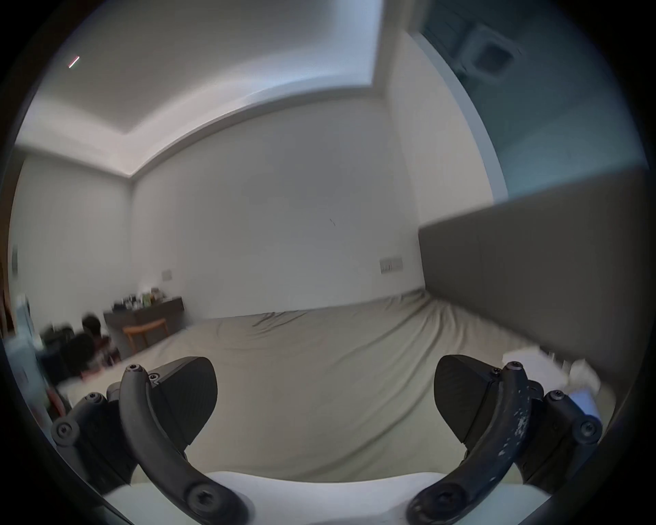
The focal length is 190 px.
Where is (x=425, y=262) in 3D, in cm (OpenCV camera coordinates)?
(74.1, -0.6, 136.0)

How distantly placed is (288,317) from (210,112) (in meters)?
2.264

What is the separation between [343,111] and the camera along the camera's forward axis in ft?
4.591

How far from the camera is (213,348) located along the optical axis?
0.924 metres

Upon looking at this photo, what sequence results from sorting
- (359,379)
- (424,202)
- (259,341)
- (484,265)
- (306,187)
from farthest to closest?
(306,187) > (424,202) > (259,341) > (484,265) > (359,379)

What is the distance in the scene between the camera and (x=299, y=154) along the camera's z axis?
1.458 m

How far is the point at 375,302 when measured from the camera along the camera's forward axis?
4.378ft

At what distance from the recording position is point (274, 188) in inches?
58.79

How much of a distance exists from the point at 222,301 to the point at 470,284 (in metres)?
1.890

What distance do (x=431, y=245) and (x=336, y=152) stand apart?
1.036m

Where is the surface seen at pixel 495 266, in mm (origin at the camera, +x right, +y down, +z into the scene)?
(665, 12, 584)

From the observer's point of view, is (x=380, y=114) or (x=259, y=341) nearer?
(x=259, y=341)

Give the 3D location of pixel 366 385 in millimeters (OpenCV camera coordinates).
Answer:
(117, 368, 505)

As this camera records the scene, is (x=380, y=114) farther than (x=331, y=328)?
Yes

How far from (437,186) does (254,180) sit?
1432 millimetres

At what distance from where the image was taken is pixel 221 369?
69.2 centimetres

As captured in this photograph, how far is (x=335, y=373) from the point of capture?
602 mm

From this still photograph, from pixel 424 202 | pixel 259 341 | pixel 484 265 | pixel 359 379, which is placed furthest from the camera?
pixel 424 202

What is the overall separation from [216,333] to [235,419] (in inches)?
37.97

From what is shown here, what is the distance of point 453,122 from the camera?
67.3 cm

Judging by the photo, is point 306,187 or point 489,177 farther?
point 306,187

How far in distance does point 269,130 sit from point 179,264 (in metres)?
1.602

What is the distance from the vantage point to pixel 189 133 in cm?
138.3
